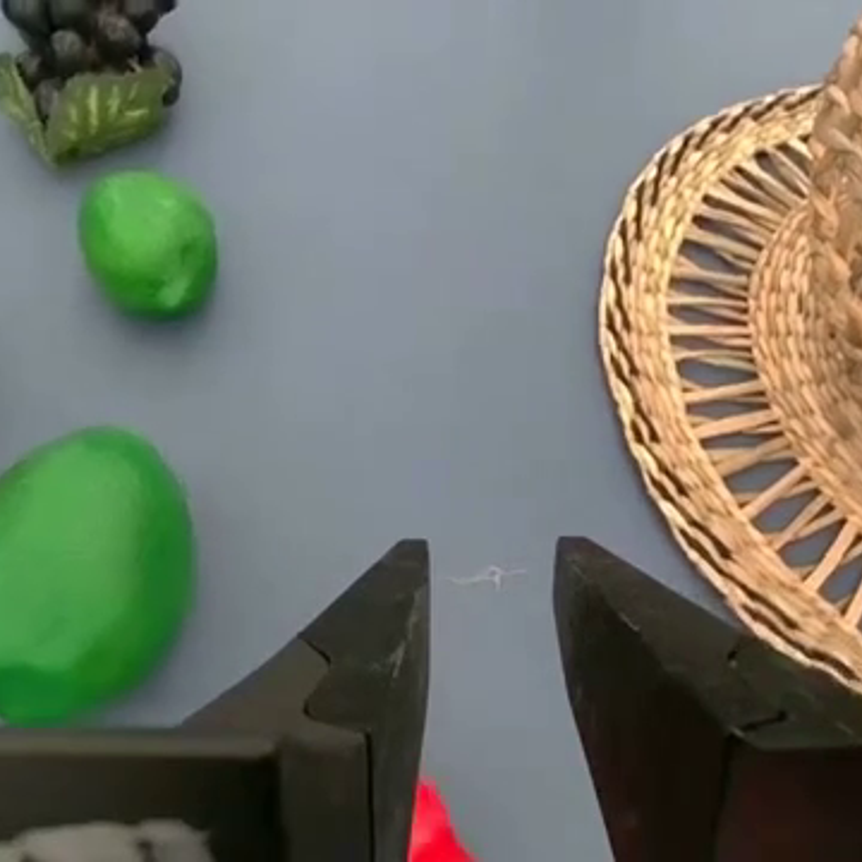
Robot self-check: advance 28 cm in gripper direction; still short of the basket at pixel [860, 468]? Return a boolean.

false

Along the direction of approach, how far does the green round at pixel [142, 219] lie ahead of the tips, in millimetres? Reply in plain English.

Along where the gripper points, the separation between its tips and the green round at pixel [142, 219] is 197 mm.

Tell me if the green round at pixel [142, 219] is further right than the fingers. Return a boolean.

false

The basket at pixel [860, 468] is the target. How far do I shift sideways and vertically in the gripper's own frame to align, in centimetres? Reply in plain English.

In the end effector's frame, pointing the fingers straight at the basket at pixel [860, 468] calls for a shift of 16.1 cm to the right and 6.0 cm down.

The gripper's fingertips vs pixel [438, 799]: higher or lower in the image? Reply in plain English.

In the image, the gripper's fingertips appear higher than pixel [438, 799].

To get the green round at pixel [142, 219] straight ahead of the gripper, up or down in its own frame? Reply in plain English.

To aim directly at the green round at pixel [142, 219], the end effector must shift, in its own frame, up.

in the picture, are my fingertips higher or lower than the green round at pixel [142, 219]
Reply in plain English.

The fingertips are lower in the picture.

